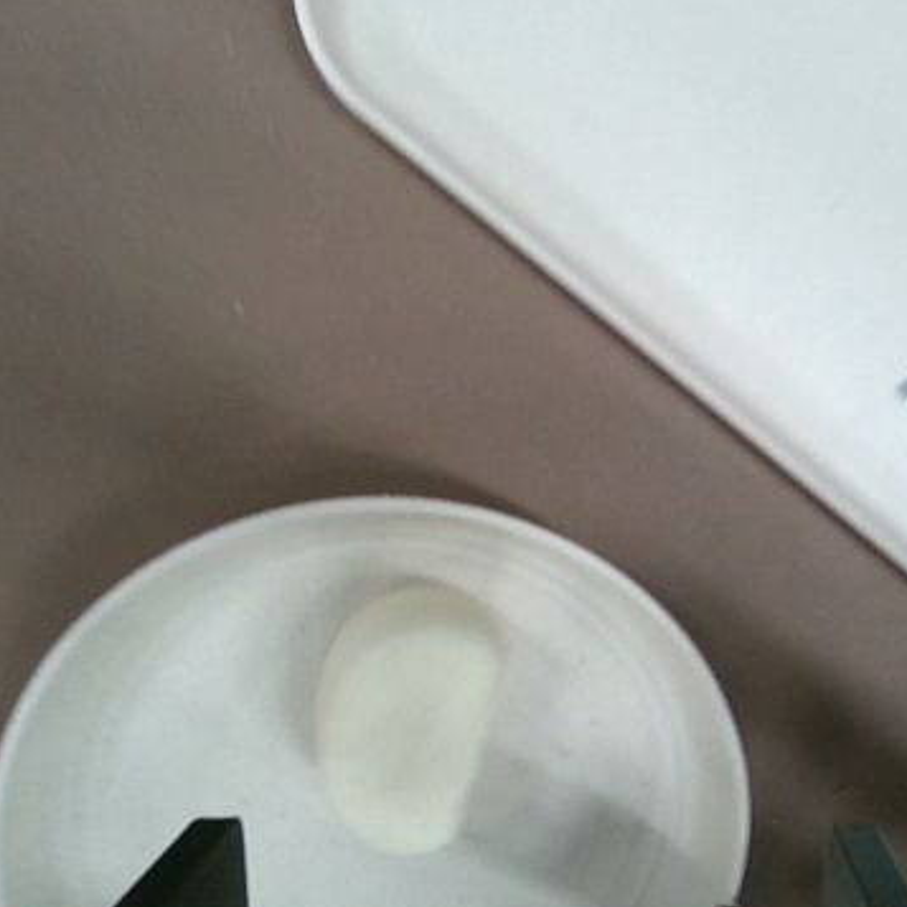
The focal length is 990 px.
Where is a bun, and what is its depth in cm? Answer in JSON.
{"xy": [407, 717], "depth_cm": 26.0}
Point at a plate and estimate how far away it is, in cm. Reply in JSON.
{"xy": [235, 651], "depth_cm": 25.3}
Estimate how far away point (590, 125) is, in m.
0.234
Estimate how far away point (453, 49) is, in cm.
22.5
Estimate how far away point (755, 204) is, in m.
0.246
